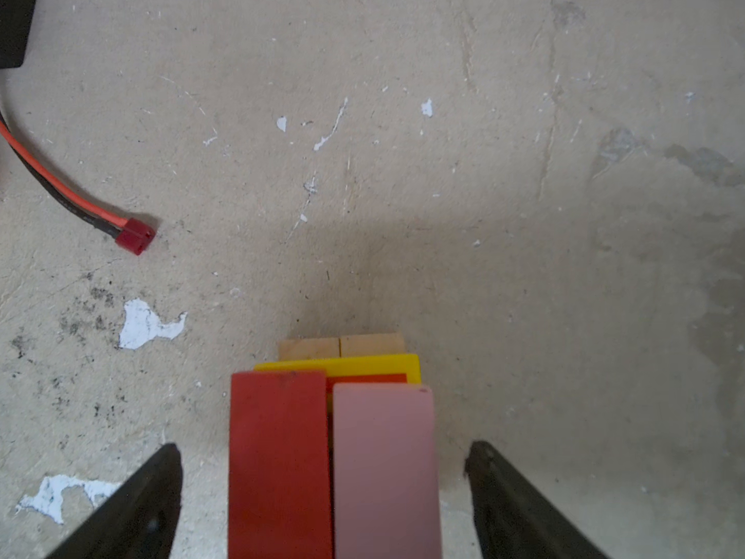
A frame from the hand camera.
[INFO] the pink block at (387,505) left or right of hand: Right
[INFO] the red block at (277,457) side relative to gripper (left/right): Left
